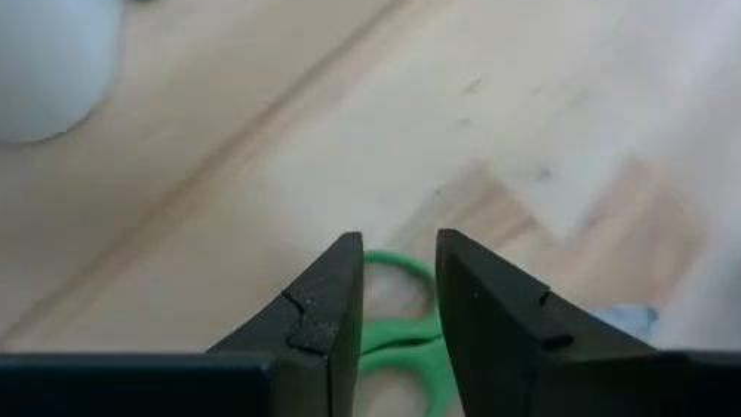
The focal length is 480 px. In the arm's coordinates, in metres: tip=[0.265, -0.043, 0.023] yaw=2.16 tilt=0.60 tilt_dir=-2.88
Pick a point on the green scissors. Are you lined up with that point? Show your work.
Green scissors: at (402, 342)
Spot straight below the gripper: (361, 256)
Gap right in the picture ≈ 0.012 m
Gap up in the picture ≈ -0.025 m
Picture right, in the arm's axes = (cos(yaw), sin(yaw)) = (cos(2.16), sin(2.16)) = (-0.556, 0.831)
Picture up, in the arm's axes = (-sin(yaw), cos(yaw)) = (-0.831, -0.556)
Move = gap right × picture right + gap up × picture up = 0.012 × (-0.556, 0.831) + (-0.025) × (-0.831, -0.556) = (0.014, 0.024) m
Target = tip + move = (0.265, -0.043) + (0.014, 0.024) = (0.279, -0.019) m
Distance to move = √(0.014² + 0.024²) = 0.028 m
Lined up (within 0.02 m)? 0.028 ≥ 0.02, so no
